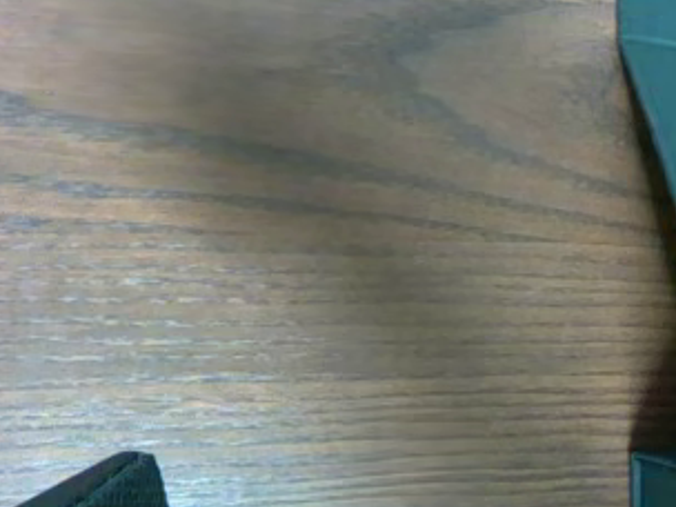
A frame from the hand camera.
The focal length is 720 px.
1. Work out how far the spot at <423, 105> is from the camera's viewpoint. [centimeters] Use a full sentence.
The spot at <423, 105> is at a depth of 26 cm.
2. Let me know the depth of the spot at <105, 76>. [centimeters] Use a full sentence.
In camera coordinates, the spot at <105, 76> has a depth of 25 cm.
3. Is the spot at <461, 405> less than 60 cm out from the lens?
yes
